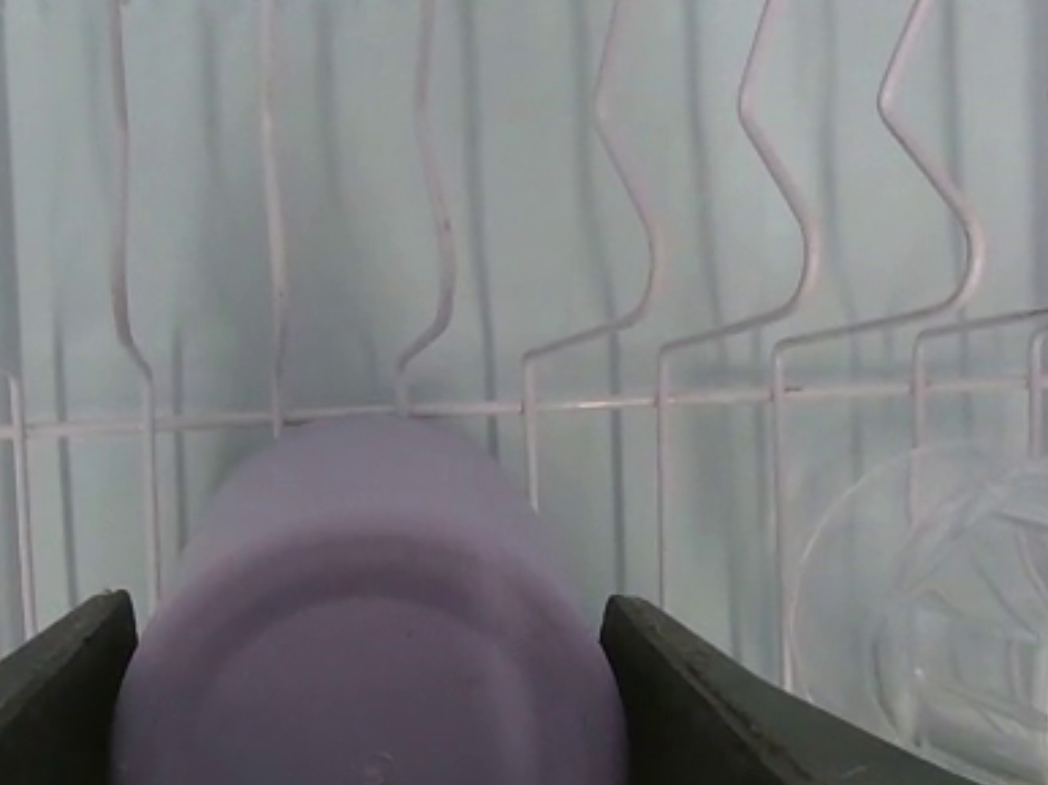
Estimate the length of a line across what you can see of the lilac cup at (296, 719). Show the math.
Physical span ≈ 5.7 cm
Opposite edges: (118, 719), (623, 719)
Span in pixels = 623 - 118 = 505 px
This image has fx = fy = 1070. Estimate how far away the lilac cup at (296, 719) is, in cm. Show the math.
Depth = focal length · physical span / span in pixels = 1070 · 5.7 / 505 = 12.1 cm
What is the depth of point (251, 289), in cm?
27.0
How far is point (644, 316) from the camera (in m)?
0.27
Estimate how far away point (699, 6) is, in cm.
26.3
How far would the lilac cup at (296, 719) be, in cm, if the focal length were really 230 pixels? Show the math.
Depth = focal length · physical span / span in pixels = 230 · 5.7 / 505 = 2.6 cm
